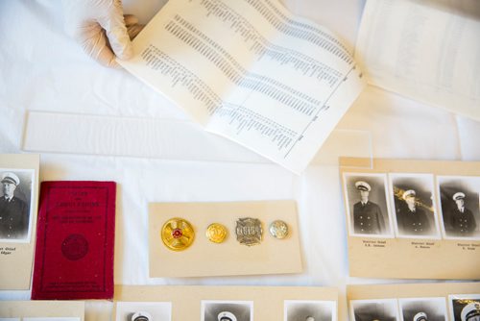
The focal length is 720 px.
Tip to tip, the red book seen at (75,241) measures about 14 cm.
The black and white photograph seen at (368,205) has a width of 5 cm.
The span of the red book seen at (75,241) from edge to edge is 9 cm.
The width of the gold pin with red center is 4 cm.
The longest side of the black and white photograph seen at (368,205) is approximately 8 cm.
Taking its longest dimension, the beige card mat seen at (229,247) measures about 18 cm.
